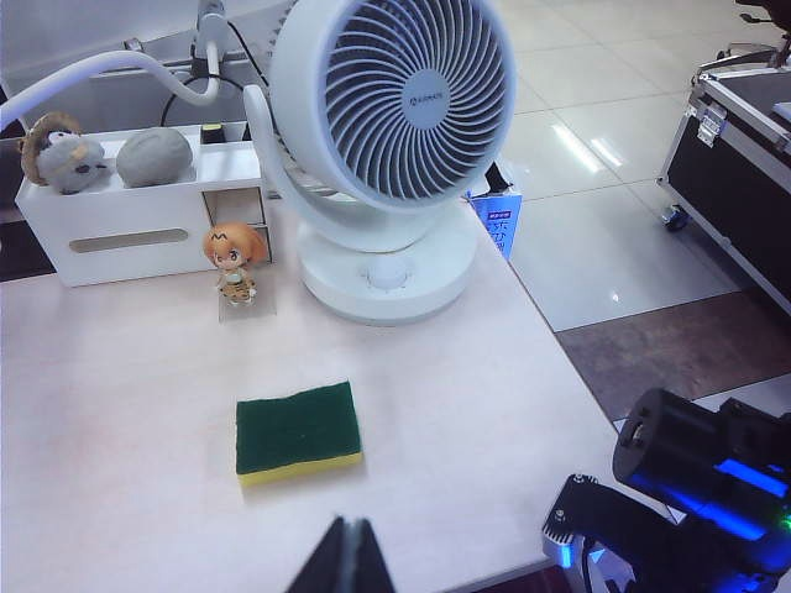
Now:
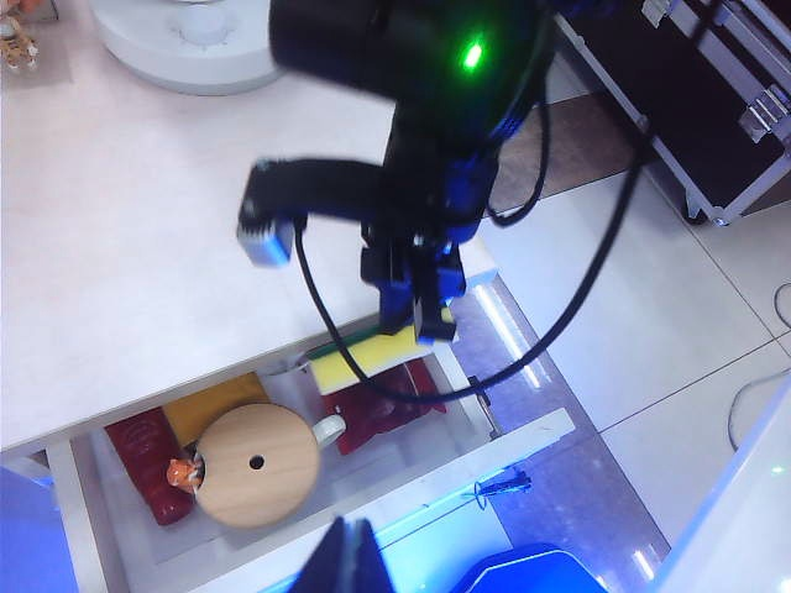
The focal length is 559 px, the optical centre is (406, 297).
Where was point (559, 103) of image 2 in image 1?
[707, 299]
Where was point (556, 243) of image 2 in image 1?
hidden
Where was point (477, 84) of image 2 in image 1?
moved
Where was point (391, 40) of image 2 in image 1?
moved
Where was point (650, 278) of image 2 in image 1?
out of view
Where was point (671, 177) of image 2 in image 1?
out of view
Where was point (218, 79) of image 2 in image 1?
[395, 314]
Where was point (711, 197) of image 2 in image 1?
out of view
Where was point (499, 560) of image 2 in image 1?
out of view
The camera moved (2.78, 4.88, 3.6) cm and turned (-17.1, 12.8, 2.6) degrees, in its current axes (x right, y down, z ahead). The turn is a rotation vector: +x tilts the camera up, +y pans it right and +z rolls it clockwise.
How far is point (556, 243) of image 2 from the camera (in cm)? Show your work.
Same point in image 1: hidden, so can't triangulate
Depth ≈ 148.7 cm
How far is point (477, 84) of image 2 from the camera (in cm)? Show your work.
Same point in image 1: it moved, so can't triangulate
Depth ≈ 23.6 cm
